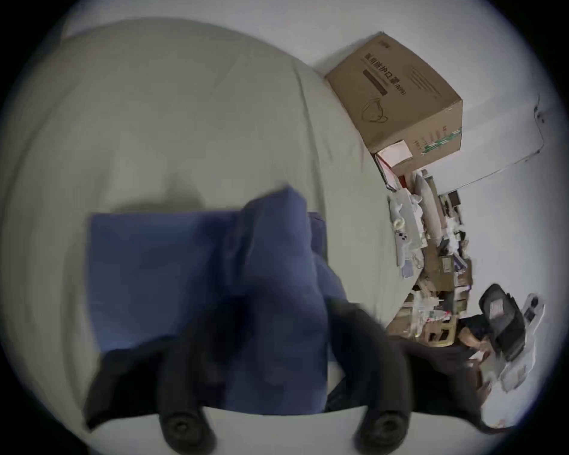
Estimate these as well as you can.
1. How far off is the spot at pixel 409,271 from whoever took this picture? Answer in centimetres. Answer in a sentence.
The spot at pixel 409,271 has a depth from the camera of 53.1 cm.
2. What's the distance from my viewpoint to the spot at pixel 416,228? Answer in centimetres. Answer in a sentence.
From the viewpoint of this photo, the spot at pixel 416,228 is 57.2 cm away.
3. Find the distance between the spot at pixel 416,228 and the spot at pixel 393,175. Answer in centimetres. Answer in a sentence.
The vector from the spot at pixel 416,228 to the spot at pixel 393,175 has a length of 33.5 cm.
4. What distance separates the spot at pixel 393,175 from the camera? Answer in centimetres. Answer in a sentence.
Relative to the camera, the spot at pixel 393,175 sits at a depth of 75.5 cm.
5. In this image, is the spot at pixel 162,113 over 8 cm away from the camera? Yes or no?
Yes.
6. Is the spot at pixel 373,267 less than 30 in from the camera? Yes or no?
Yes.
